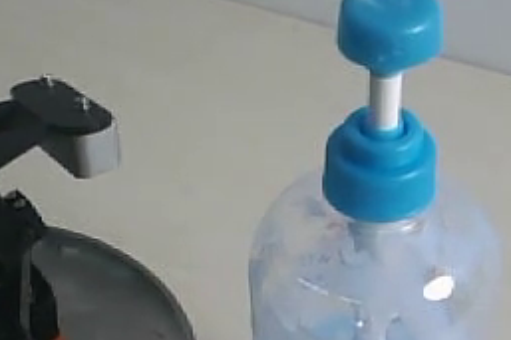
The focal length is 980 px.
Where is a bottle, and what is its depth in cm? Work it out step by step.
Pixel: (374, 265)
Edges: (261, 223), (500, 263)
Size in pixels = sqrt((500 - 261)**2 + (263 - 223)**2) = 242 px
Real size ~ 8.2 cm
Depth = focal length * real size / size in pixels = 980 * 8.2 / 242 = 33.2 cm
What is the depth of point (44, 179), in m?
0.622
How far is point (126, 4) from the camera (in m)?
0.765
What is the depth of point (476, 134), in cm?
66.1
